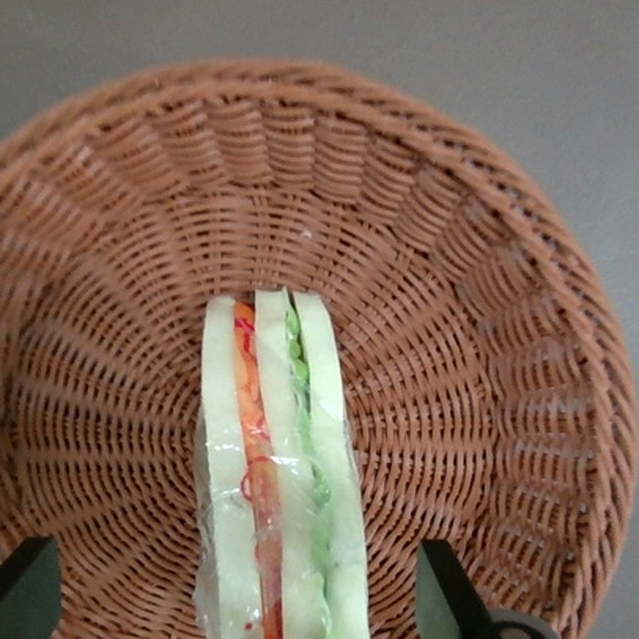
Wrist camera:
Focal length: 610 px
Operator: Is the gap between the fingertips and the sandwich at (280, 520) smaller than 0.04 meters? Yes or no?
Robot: Yes
